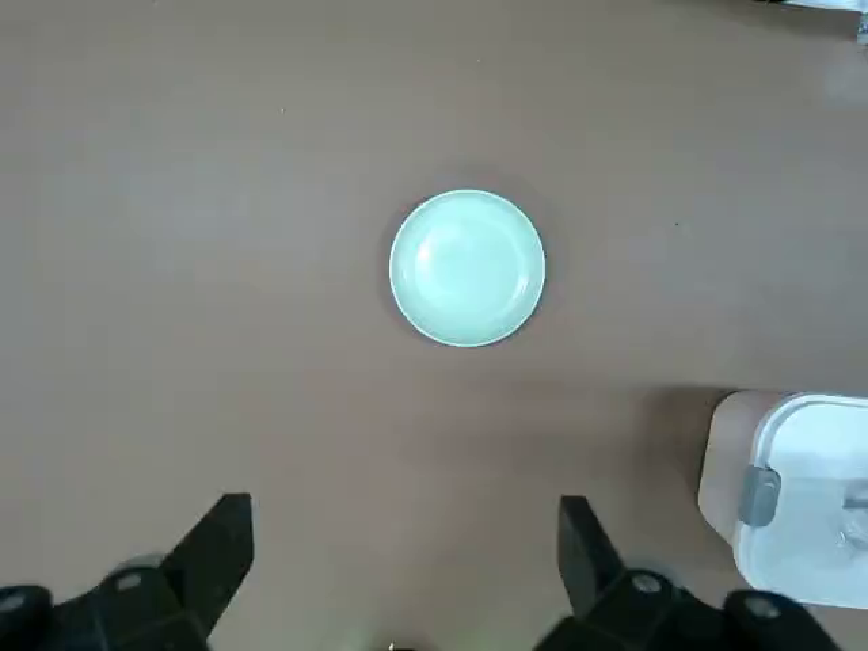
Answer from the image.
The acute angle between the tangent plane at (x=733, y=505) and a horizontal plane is 78 degrees.
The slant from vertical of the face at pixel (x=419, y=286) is 80 degrees.
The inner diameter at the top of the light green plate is 17.8 centimetres.
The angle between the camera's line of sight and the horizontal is 85 degrees.
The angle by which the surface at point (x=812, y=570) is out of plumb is 89 degrees.
